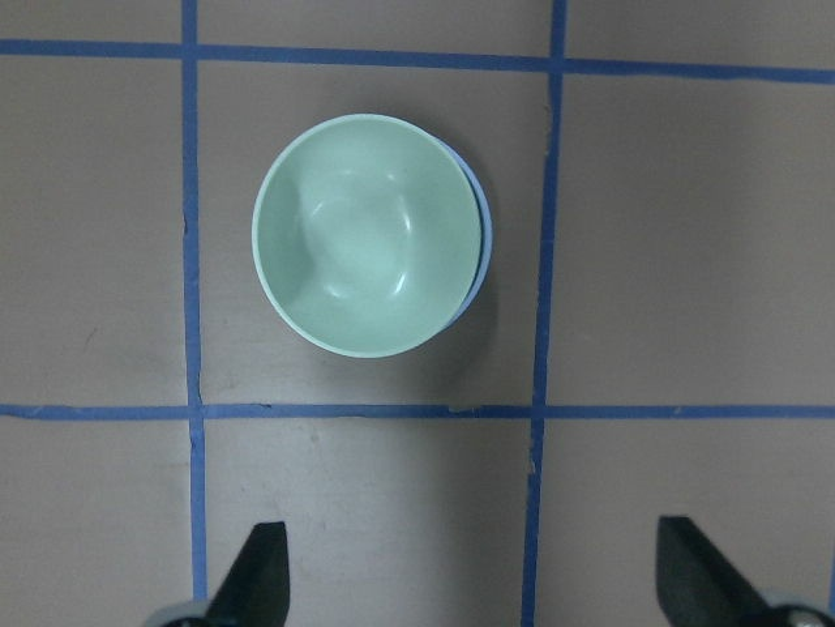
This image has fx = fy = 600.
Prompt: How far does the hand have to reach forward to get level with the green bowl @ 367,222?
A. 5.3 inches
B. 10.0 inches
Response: B

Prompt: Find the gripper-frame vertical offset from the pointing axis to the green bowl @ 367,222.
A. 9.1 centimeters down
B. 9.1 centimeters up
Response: B

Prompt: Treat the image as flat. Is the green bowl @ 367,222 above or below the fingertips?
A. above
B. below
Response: A

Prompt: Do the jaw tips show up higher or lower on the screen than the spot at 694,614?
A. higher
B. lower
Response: A

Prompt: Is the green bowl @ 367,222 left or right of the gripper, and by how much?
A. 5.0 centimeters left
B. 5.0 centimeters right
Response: A

